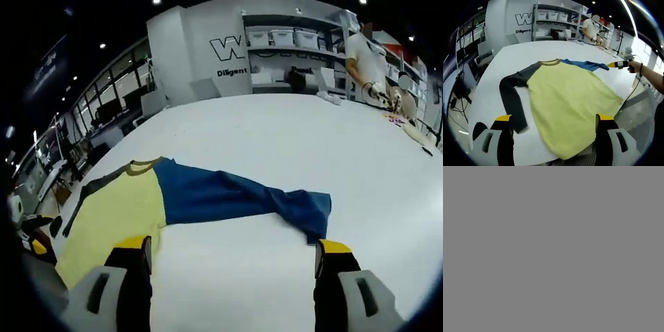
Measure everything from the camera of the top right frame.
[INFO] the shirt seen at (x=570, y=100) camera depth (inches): 9.2
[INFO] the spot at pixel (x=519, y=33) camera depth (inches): 74.1
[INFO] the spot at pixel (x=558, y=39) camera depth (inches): 79.3
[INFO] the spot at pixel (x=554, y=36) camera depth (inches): 76.7
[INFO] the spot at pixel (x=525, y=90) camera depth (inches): 10.0
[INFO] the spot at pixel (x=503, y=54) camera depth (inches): 21.4
